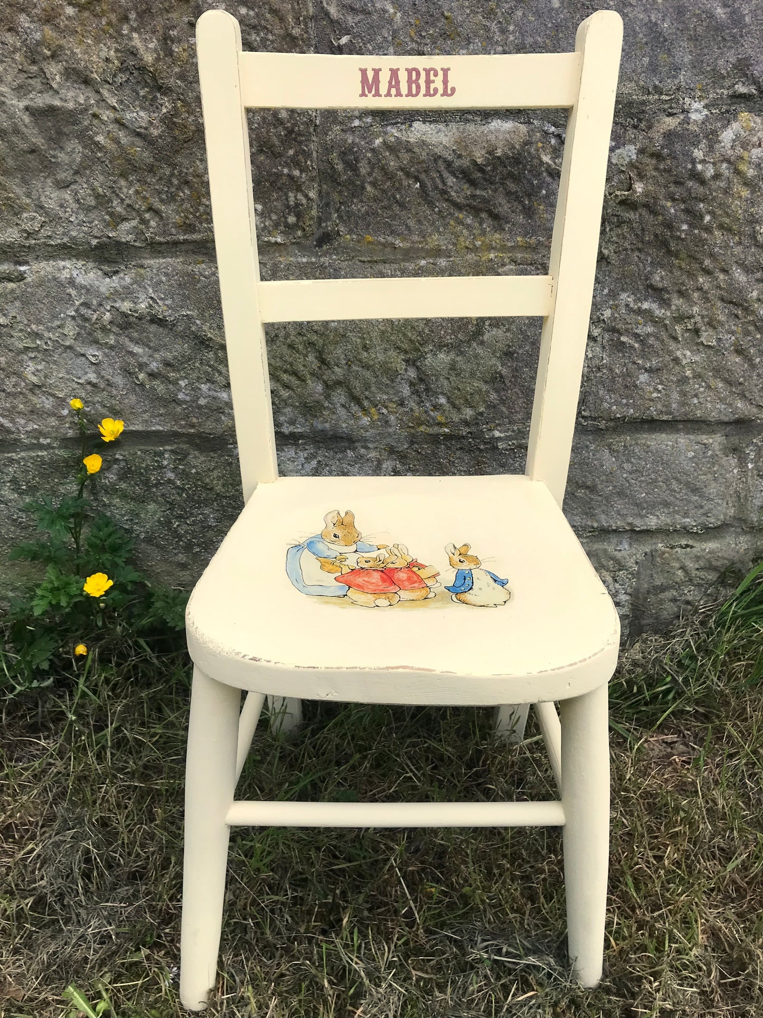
Please report the distance between the lens and the chair leg at pixel (205,833).
=> around 0.68 m
Along the viewing direction, how far away is the chair backrest at pixel (408,295)?
=> around 0.77 m
Estimate the distance between the camera and the chair seat at pixel (406,631).
=> around 0.62 m
